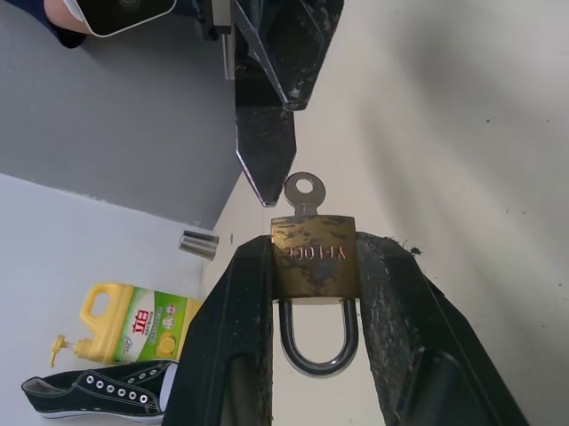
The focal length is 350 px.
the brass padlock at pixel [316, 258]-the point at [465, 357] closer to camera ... point at [465, 357]
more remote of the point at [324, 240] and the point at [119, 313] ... point at [119, 313]
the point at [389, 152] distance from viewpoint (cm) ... 23
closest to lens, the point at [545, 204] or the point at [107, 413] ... point at [545, 204]
